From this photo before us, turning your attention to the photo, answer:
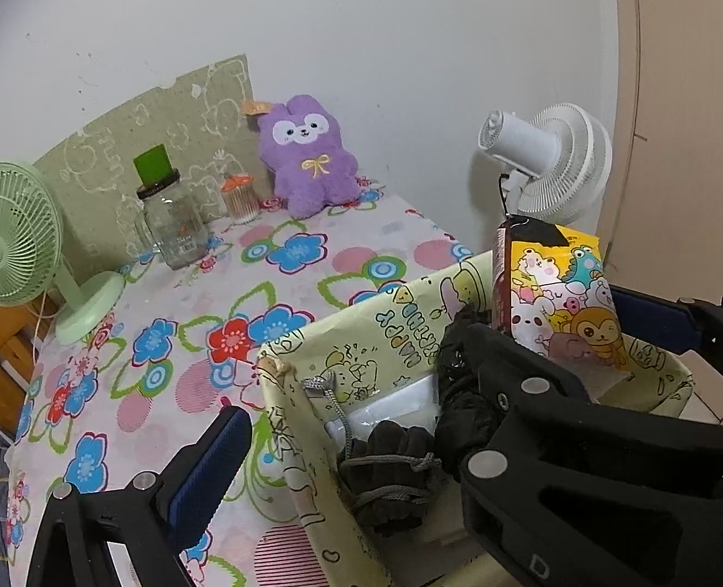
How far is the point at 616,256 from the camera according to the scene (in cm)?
97.9

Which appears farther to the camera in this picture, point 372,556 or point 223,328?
point 223,328

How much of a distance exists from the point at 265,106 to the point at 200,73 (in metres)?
0.137

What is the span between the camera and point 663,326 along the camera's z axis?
0.089 meters

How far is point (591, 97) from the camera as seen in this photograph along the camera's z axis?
728 mm

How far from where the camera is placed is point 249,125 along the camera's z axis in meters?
0.526

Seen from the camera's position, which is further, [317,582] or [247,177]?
[247,177]

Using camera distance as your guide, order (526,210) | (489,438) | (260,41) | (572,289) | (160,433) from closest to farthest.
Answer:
(572,289) < (489,438) < (160,433) < (260,41) < (526,210)

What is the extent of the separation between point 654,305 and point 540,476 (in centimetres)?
9.3

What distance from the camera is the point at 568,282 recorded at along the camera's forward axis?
0.110m

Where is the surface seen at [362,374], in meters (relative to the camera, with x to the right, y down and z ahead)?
(0.000, 0.051, 0.210)

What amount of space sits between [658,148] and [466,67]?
645 millimetres

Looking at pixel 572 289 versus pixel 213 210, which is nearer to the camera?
pixel 572 289

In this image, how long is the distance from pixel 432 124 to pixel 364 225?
1.183ft

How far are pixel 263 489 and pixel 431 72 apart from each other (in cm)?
73.0

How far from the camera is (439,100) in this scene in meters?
0.623

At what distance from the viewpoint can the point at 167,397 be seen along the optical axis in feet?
0.944

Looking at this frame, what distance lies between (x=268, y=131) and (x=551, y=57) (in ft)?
2.396

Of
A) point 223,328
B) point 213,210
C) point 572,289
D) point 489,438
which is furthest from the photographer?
point 213,210

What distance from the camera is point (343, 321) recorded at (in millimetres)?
185

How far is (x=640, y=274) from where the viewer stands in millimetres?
888

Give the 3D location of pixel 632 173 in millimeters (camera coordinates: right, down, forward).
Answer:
(846, -402, 782)

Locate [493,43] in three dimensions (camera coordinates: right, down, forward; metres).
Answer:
(0.276, -0.568, 0.568)
